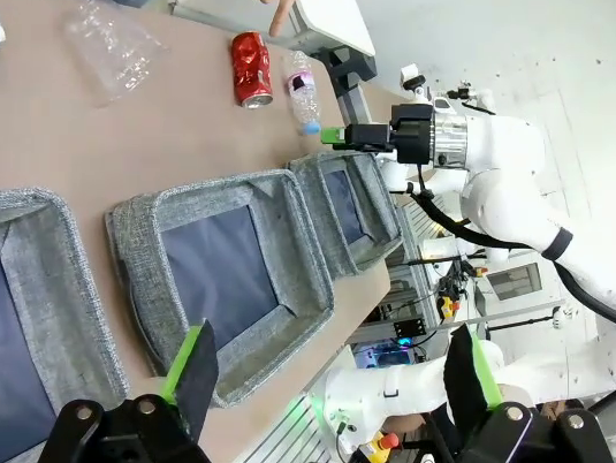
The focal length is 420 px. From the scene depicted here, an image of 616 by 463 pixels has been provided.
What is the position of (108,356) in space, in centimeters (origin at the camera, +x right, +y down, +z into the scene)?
(-15.0, 9.4, 28.0)

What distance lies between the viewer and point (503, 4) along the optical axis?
112.84 inches

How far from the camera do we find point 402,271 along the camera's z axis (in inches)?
77.08

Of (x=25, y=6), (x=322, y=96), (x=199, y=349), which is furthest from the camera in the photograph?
(x=322, y=96)

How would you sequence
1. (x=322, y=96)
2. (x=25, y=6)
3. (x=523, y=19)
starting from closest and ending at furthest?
1. (x=25, y=6)
2. (x=322, y=96)
3. (x=523, y=19)

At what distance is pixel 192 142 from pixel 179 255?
16.3cm

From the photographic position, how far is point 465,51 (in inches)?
123.82

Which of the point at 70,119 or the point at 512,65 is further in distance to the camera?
the point at 512,65

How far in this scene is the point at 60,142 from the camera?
14.30 inches

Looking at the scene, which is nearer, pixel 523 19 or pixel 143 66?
pixel 143 66

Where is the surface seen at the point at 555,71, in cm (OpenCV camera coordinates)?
(203.2, -131.6, 284.8)

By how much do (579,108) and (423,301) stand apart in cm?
232.6

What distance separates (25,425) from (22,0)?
0.422 m

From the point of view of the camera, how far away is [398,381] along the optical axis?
84.2 centimetres

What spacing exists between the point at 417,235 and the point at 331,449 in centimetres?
127.4

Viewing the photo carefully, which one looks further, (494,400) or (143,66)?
(143,66)

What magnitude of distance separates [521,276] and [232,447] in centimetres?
279.8

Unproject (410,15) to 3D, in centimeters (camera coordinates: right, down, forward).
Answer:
(89.3, -189.4, 325.9)

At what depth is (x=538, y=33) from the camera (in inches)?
111.08

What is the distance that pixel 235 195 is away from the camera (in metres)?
0.574

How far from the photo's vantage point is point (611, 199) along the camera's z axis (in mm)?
2883

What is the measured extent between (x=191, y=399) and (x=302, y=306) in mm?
510

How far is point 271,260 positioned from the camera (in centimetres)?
61.0
